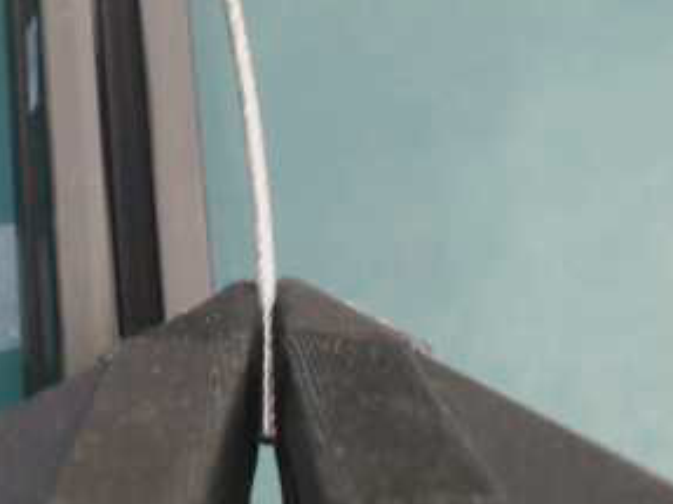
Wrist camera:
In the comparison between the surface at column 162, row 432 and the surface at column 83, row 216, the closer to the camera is the surface at column 162, row 432.
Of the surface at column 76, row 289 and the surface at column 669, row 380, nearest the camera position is the surface at column 669, row 380.
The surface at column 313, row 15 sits 237 millimetres from the camera.
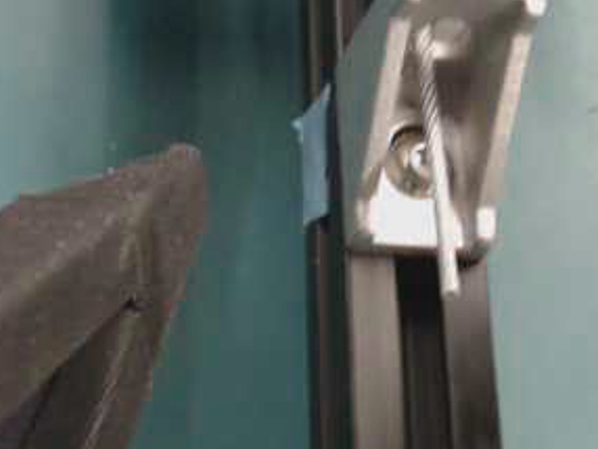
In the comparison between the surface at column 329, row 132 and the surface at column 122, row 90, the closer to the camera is the surface at column 329, row 132.
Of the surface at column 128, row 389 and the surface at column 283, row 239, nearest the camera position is the surface at column 128, row 389.
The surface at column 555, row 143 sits 226 millimetres from the camera.
